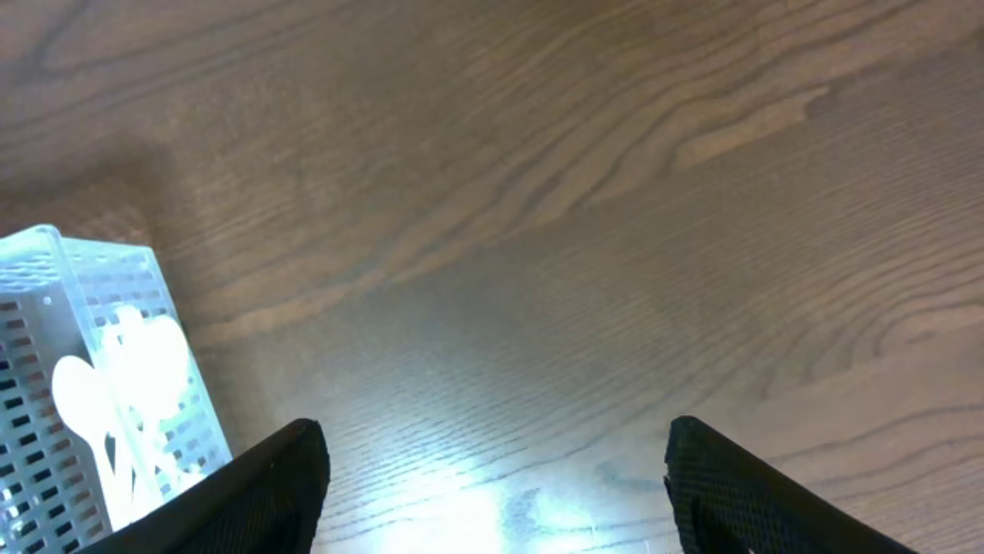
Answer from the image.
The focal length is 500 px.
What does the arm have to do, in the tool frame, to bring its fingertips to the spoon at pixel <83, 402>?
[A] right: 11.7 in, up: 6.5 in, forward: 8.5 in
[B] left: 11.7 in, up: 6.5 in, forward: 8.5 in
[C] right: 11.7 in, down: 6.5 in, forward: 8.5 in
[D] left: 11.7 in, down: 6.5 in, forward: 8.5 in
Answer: [D] left: 11.7 in, down: 6.5 in, forward: 8.5 in
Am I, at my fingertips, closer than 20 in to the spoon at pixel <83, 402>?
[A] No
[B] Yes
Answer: [B] Yes
